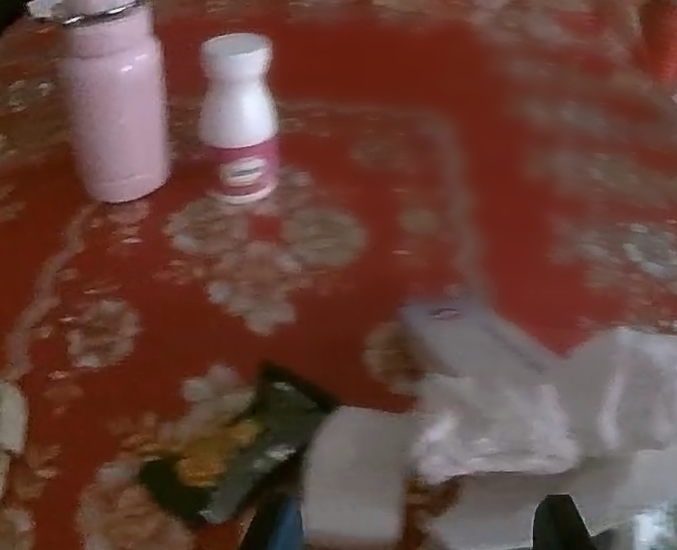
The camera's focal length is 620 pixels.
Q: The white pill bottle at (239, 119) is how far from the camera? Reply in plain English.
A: Depth: 38.0 cm.
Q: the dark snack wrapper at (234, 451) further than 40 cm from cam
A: Nope
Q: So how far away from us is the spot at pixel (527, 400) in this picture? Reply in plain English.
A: Its depth is about 21.2 cm.
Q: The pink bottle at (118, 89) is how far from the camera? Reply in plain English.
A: 36.3 cm or so.
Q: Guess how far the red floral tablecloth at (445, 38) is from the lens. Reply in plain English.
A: Its depth is about 68.0 cm.
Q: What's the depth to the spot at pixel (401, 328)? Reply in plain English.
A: The spot at pixel (401, 328) sits about 34.1 cm away.
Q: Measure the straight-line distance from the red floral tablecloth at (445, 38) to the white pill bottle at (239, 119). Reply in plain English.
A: It's about 39.3 cm.
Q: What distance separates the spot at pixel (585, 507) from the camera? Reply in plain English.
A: Somewhere near 20.7 cm.
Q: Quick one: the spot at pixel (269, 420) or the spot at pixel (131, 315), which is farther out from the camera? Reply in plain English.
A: The spot at pixel (131, 315) is more distant.
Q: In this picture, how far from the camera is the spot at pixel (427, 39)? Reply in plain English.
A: Roughly 67.4 cm.
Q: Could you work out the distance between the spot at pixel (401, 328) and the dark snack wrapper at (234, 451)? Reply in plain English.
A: roughly 12.8 cm
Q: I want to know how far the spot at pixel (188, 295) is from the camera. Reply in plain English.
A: Its depth is about 35.4 cm.
